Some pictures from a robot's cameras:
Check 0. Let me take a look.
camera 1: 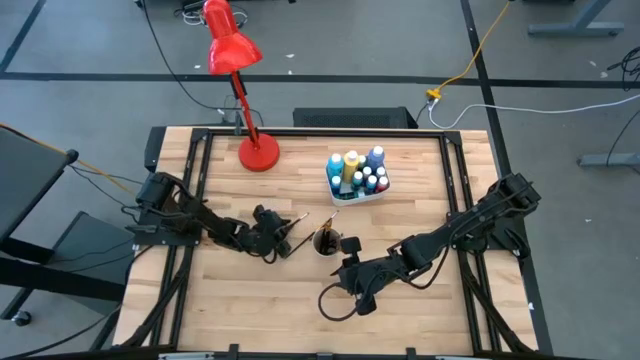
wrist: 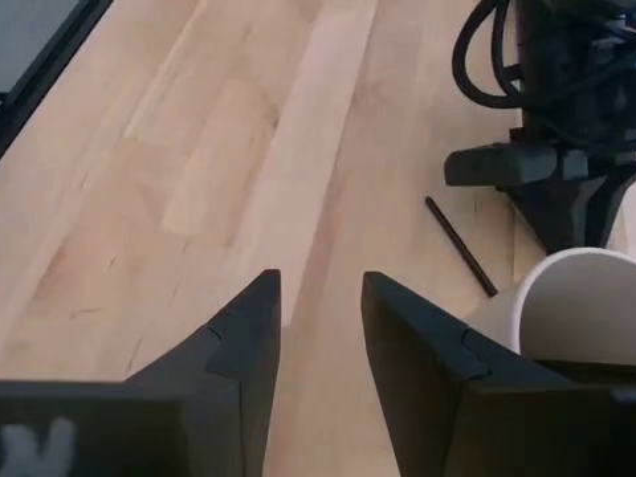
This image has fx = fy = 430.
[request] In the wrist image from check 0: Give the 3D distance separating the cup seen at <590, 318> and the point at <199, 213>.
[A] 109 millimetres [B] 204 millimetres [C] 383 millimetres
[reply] B
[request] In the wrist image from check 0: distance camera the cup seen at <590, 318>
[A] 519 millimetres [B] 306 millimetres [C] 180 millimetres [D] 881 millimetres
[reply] C
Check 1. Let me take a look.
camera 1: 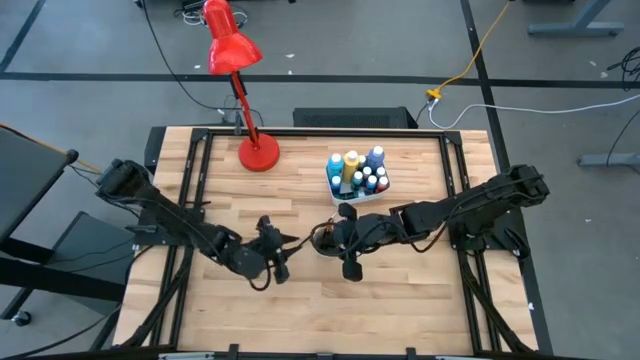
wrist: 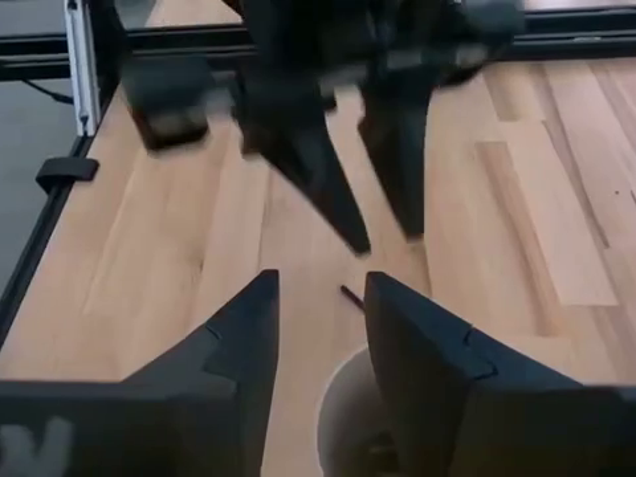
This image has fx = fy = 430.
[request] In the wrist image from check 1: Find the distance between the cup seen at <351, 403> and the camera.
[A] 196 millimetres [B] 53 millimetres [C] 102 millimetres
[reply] A
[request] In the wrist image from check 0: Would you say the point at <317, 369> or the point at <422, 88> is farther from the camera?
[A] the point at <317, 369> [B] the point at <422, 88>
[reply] B
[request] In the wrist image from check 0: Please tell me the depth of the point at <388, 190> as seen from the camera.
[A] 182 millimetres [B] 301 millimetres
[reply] B
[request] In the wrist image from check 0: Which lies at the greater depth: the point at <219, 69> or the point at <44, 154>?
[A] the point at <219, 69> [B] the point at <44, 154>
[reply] A
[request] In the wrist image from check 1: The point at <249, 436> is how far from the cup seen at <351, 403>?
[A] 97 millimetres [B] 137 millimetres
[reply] B
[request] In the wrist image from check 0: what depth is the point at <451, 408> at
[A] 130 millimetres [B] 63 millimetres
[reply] B
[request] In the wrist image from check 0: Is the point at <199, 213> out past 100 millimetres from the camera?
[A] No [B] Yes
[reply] B
